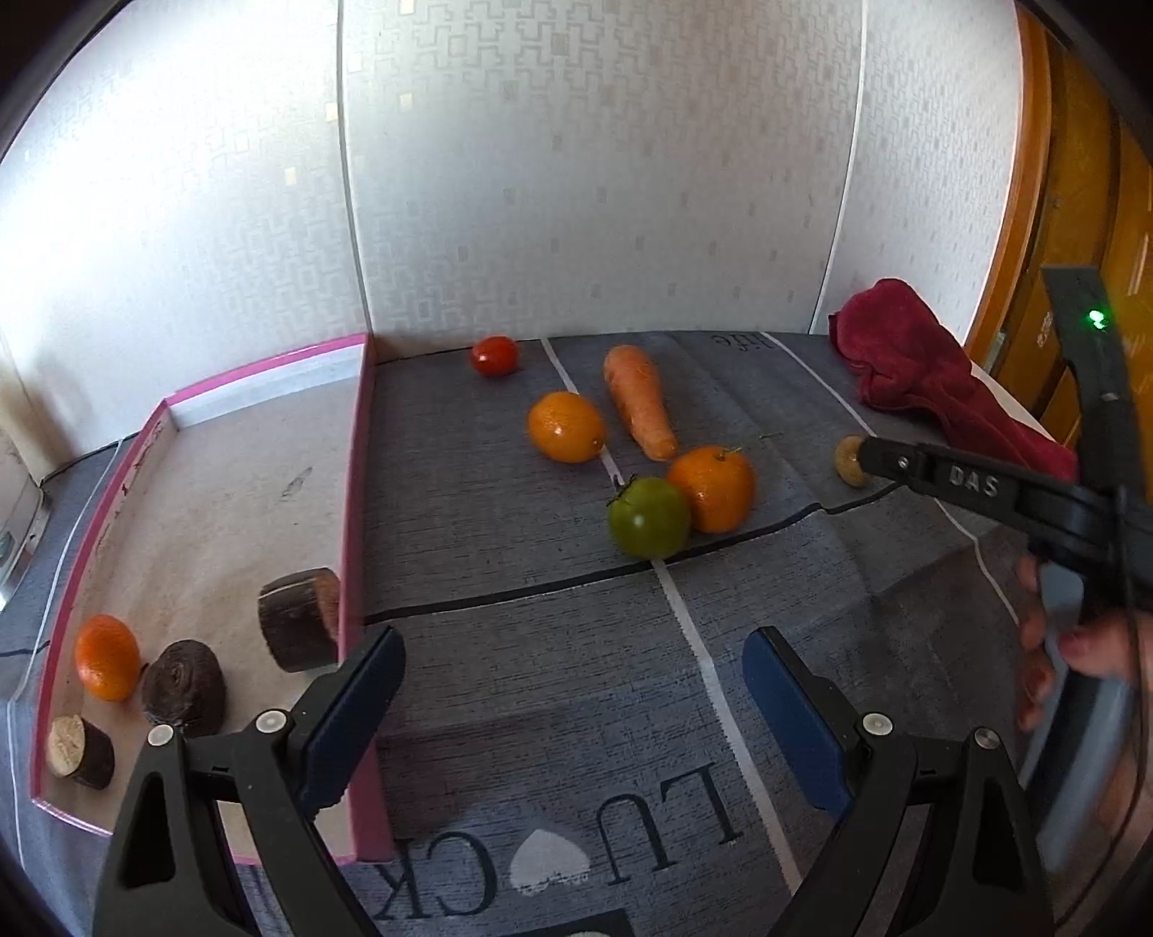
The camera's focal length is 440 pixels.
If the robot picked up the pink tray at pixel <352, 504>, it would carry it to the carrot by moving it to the right in the frame.
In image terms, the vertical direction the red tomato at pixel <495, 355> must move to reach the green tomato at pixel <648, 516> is down.
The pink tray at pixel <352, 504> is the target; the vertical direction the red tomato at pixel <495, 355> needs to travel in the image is down.
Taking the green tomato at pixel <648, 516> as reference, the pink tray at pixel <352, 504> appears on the left side in the photo.
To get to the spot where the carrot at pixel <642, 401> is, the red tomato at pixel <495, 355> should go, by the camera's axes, 0.08 metres right, 0.04 metres down and 0.04 metres back.
